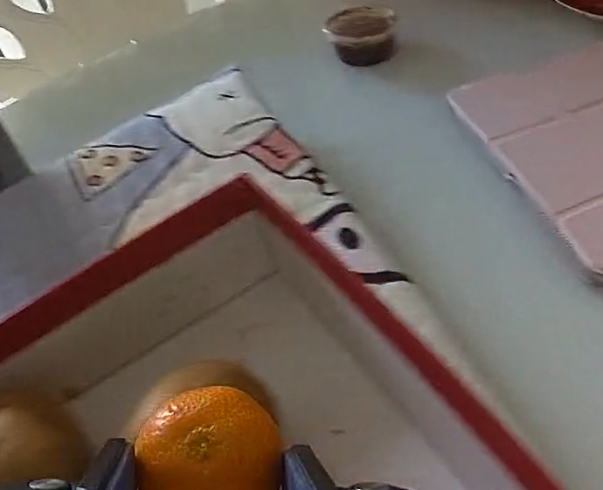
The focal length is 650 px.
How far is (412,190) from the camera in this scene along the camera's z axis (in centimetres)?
38.7

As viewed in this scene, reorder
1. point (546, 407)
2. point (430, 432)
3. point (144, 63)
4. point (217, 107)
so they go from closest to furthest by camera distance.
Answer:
point (430, 432) → point (546, 407) → point (217, 107) → point (144, 63)

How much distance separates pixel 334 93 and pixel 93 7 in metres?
0.353

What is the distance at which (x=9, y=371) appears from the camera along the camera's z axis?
27.2 cm

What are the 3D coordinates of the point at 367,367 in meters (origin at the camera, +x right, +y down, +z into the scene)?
(0.029, 0.053, 0.280)

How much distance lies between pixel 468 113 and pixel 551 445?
0.731 feet

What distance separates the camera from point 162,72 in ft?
1.786

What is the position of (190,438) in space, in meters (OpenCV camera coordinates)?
(-0.021, 0.037, 0.119)

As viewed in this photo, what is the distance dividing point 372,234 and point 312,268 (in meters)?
0.070

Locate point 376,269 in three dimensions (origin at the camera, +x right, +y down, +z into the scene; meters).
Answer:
(0.037, 0.012, 0.320)

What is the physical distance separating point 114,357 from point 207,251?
6.9 cm

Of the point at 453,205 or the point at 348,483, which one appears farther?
the point at 453,205

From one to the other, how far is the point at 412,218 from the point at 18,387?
0.756 ft

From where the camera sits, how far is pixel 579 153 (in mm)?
365

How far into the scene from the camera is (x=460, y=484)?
0.783 ft

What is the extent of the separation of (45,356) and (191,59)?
345 mm

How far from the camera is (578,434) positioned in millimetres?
264

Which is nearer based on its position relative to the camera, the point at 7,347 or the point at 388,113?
the point at 7,347

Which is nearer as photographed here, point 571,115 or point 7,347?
point 7,347

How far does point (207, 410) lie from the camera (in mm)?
123

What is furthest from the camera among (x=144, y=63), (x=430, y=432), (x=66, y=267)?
(x=144, y=63)

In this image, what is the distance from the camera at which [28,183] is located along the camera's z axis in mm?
417

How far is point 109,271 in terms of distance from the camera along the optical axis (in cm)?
27.8
